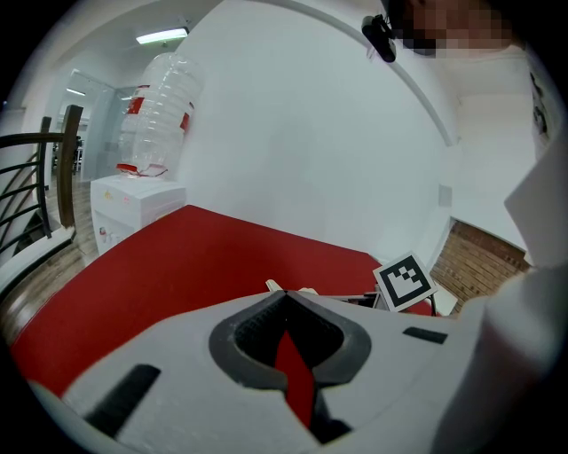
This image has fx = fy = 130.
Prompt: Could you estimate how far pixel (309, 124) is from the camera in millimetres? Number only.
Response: 532

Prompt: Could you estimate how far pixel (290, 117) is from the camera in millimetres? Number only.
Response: 509

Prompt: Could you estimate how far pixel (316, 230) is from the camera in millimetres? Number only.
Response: 730

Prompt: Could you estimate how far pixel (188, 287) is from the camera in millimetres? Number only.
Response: 211

